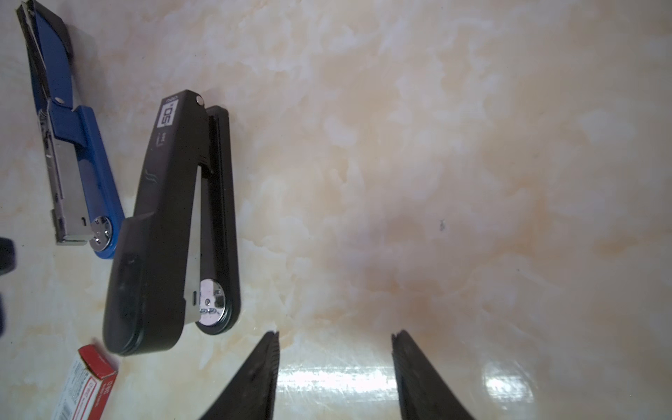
Estimate the physical length of the black stapler @ (169, 291) from the picture. Write numbers in words.
Answer: thirteen centimetres
Tell me the distance from the viewpoint to the black stapler @ (169, 291). Write numbers in words.
Answer: twelve centimetres
What's the range from the camera to the small white-and-red barcoded box sleeve? Write numbers in words.
Answer: nineteen centimetres
